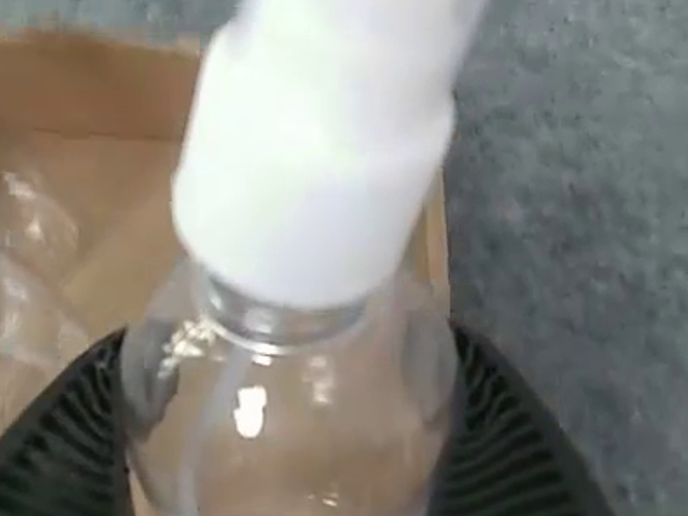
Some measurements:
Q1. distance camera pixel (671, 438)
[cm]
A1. 24

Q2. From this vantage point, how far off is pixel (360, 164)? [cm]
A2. 7

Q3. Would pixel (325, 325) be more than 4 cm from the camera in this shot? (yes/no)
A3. Yes.

